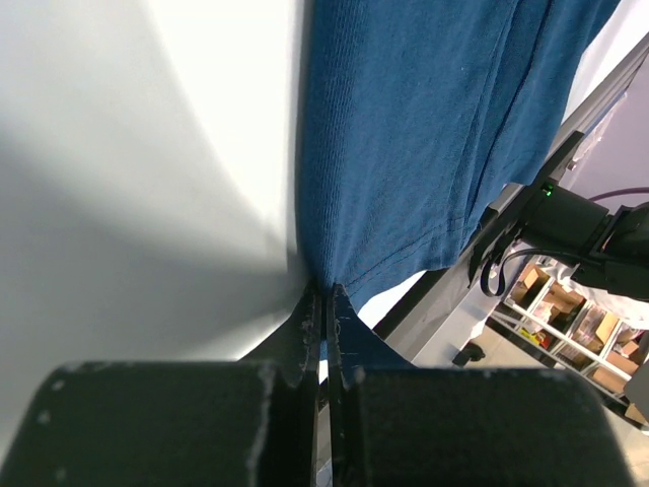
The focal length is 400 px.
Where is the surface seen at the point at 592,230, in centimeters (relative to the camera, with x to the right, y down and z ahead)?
(23.7, -0.8, 34.9)

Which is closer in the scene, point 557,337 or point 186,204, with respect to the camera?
point 186,204

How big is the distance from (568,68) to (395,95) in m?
0.16

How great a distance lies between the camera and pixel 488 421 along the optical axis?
32 millimetres

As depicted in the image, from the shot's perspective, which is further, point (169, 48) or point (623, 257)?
point (623, 257)

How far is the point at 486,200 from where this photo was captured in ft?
0.84

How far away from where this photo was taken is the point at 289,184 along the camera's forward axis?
0.11 metres

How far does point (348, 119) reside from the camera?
110 mm

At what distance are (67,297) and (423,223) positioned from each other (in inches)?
6.41

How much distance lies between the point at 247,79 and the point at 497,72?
15.4cm

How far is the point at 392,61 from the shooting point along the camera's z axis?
0.12 metres

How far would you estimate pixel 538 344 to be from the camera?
345.4 centimetres

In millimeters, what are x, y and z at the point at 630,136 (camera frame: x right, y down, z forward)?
(444, -150, 574)

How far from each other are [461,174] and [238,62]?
0.15 meters

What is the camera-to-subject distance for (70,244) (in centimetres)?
6.9

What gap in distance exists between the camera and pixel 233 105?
0.08 m

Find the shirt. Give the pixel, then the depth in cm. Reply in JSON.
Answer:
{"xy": [426, 132], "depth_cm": 15.6}

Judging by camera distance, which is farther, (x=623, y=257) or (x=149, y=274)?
(x=623, y=257)
